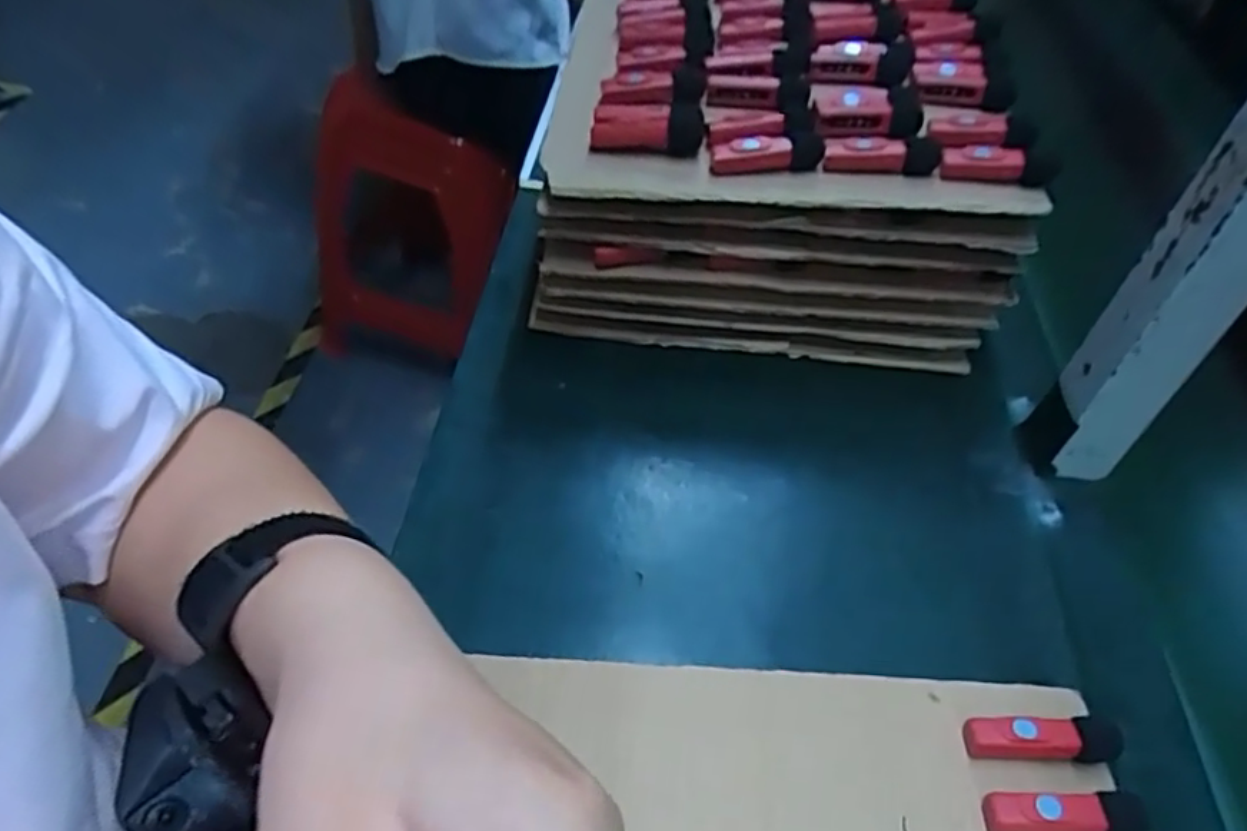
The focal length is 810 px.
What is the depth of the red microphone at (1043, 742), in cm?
34.7
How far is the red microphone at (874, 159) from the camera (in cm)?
46.7
